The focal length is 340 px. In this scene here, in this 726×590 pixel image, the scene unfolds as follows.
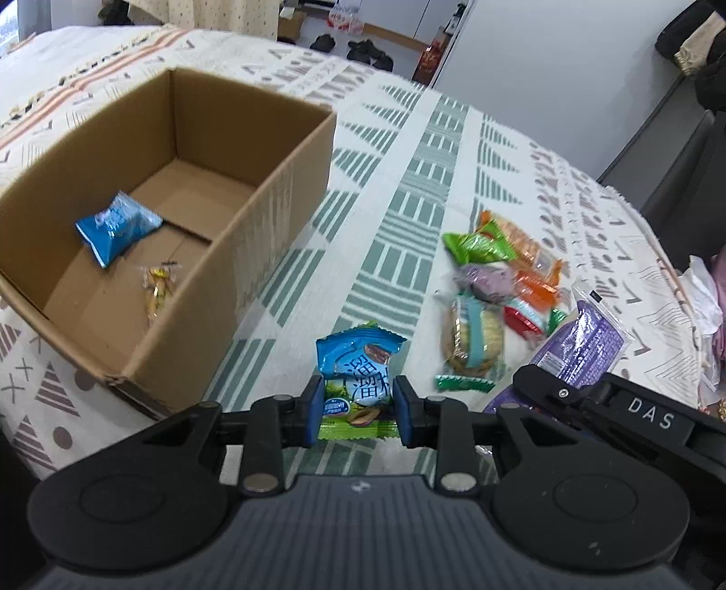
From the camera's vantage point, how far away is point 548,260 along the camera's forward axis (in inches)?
12.20

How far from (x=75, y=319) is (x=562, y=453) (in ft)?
0.875

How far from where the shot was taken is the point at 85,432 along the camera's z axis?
14.7cm

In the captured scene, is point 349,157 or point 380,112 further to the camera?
point 380,112

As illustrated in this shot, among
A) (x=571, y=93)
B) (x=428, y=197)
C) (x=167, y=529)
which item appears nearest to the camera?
(x=167, y=529)

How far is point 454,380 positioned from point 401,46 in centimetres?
266.0

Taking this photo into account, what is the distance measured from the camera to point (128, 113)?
0.176 metres

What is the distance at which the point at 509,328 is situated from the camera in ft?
0.895

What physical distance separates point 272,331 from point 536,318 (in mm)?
221

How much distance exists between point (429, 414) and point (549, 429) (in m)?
0.039

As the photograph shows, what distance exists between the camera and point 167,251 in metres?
0.217

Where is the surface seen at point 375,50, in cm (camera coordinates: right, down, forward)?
(9.3, -146.2, 156.6)

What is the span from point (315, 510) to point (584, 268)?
428 mm

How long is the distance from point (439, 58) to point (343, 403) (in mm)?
1922

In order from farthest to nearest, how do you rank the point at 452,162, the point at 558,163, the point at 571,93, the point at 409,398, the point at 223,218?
the point at 571,93
the point at 558,163
the point at 452,162
the point at 223,218
the point at 409,398

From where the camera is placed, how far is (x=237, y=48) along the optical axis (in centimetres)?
46.9

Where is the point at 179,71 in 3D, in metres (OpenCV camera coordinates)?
(-0.140, -0.179, 0.189)

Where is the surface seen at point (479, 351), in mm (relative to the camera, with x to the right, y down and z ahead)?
(84, 35, 225)

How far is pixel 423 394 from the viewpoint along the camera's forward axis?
219 millimetres

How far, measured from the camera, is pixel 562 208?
417mm

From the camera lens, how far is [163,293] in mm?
182

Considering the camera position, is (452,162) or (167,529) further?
(452,162)

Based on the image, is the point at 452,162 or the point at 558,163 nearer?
the point at 452,162
